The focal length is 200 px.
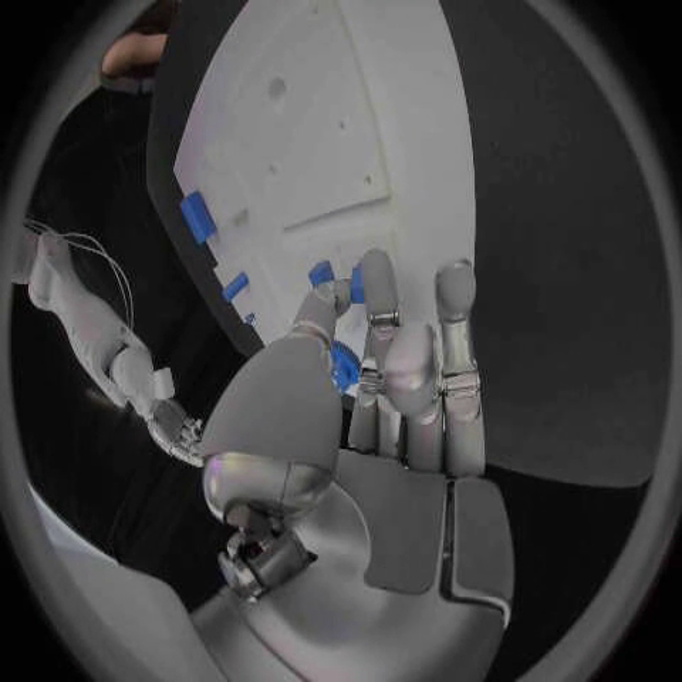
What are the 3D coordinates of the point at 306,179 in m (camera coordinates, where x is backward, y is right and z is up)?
(-0.118, -0.028, 0.094)

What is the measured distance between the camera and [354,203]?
0.113 m

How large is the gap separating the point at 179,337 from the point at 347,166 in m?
1.188

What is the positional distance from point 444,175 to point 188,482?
4.423ft

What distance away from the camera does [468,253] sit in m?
0.102

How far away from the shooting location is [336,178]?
108 millimetres

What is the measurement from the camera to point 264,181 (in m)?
0.136

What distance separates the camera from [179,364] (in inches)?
33.90

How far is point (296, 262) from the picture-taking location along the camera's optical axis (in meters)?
0.182

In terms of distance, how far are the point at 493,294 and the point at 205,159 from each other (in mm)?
303

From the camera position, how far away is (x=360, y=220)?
128mm

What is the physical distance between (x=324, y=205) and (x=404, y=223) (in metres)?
0.057

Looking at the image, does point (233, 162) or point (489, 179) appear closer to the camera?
point (489, 179)

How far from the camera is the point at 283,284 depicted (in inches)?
8.66

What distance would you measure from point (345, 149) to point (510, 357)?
177mm

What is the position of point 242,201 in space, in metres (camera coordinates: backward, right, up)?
(-0.164, -0.108, 0.119)

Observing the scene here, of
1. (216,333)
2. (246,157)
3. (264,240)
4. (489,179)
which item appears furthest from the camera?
(216,333)

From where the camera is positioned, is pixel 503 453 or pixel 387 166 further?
pixel 503 453

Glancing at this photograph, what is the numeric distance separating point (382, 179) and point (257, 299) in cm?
23.0

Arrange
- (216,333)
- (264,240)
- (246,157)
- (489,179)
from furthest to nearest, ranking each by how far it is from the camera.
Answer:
1. (216,333)
2. (264,240)
3. (246,157)
4. (489,179)

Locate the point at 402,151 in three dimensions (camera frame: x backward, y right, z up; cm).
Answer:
(-8.7, 3.4, 8.9)

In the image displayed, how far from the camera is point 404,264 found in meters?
0.132
